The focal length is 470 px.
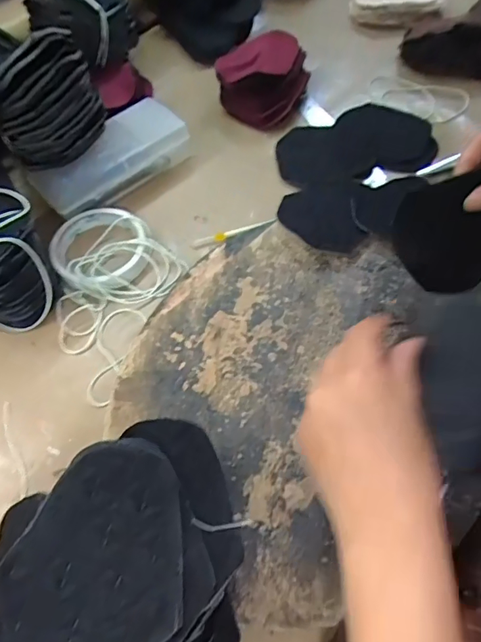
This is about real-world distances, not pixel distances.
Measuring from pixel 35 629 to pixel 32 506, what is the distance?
0.09m

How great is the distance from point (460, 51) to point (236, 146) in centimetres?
27.1

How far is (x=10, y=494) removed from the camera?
0.35 m

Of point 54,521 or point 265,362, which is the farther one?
point 265,362

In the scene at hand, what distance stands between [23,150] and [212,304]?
0.22m

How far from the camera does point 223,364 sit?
382 mm

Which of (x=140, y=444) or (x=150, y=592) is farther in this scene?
(x=140, y=444)

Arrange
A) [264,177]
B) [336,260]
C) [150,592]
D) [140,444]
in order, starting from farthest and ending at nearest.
[264,177] > [336,260] > [140,444] > [150,592]

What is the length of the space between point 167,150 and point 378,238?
23.5cm

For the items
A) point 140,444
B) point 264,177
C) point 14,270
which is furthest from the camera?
point 264,177

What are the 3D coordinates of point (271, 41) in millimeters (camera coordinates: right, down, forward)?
(35, -319, 537)

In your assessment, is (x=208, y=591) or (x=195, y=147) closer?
(x=208, y=591)

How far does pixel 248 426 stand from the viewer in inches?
13.99

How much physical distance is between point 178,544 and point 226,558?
0.094 ft

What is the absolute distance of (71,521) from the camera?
0.859 feet

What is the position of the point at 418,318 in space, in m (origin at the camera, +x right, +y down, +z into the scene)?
(0.149, -0.002, 0.392)

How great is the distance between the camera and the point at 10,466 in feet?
1.19

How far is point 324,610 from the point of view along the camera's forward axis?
293mm

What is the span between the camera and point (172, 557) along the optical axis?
0.26 m

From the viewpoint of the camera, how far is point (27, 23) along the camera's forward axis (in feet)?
1.59

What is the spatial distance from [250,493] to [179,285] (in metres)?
0.19

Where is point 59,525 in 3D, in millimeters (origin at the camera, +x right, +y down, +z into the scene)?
(-101, 113, 261)

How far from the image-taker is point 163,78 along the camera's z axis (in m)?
0.54
